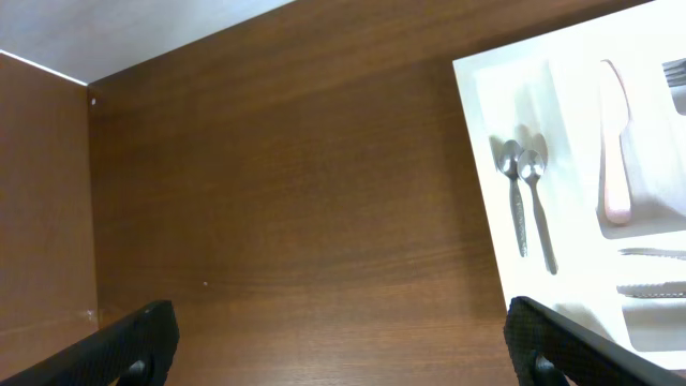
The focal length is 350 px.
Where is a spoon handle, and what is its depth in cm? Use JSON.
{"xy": [516, 196], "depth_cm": 39.8}
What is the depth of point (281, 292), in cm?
48.0
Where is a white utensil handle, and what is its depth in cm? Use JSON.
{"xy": [617, 198], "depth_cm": 36.6}
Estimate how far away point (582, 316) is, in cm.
36.6
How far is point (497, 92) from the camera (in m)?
0.411
